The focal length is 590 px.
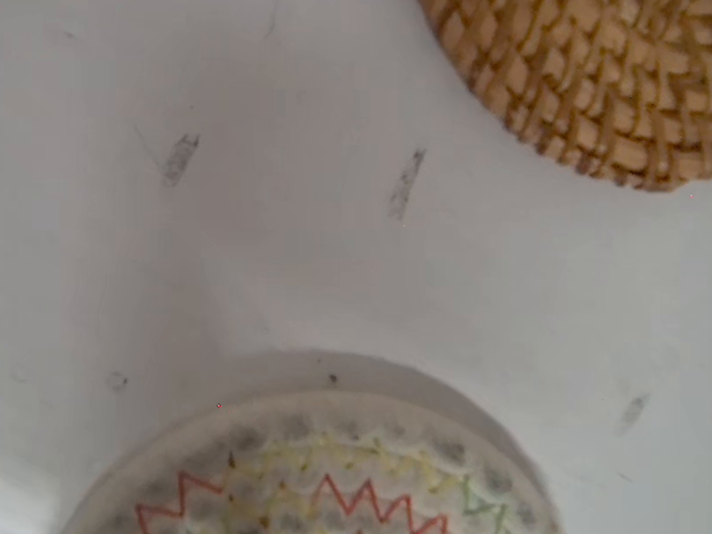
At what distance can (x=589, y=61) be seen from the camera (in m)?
0.111

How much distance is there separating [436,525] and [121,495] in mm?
58

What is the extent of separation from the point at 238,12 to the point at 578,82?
5.8cm

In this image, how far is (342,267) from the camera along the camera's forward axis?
0.353ft

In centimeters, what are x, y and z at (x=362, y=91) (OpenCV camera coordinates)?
(0.0, -2.8, 10.4)

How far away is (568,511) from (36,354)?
0.106 meters

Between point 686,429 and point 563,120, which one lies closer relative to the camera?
point 563,120

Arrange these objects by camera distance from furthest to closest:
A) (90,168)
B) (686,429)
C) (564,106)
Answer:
(686,429) → (564,106) → (90,168)

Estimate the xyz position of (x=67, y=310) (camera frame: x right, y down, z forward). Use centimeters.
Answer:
(-4.9, 0.7, 9.3)

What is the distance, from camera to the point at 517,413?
0.401 feet

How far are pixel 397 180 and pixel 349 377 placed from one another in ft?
0.112

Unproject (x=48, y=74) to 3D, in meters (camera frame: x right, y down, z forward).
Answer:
(-0.049, -0.029, 0.087)

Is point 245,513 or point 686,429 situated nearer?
point 245,513

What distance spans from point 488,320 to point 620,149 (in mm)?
36

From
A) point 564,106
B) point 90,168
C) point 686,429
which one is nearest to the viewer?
point 90,168

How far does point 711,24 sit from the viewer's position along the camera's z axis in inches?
4.65

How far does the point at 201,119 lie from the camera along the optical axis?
0.315 ft

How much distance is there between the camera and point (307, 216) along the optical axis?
0.104 meters

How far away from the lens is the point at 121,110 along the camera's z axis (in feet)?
0.301

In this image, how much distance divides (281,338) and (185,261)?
0.071ft

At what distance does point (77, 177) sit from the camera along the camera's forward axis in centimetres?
9.1

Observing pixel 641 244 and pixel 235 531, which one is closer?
pixel 235 531

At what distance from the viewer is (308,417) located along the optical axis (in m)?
0.105
